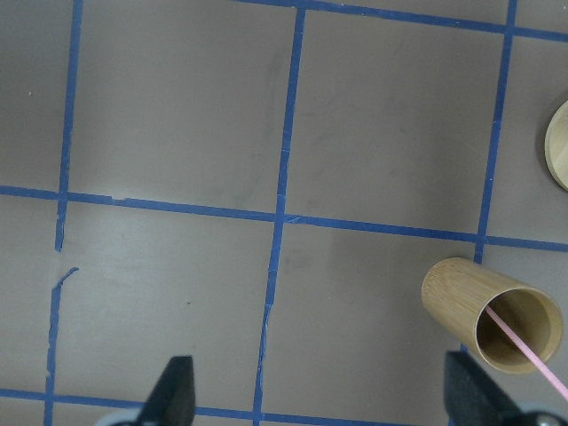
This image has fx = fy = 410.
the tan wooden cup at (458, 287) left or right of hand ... right
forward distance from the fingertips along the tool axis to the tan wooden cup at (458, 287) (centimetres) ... 24.7
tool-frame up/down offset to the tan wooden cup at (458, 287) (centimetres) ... 4.4 down
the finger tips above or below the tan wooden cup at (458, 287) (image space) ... below
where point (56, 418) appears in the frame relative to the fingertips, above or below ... below
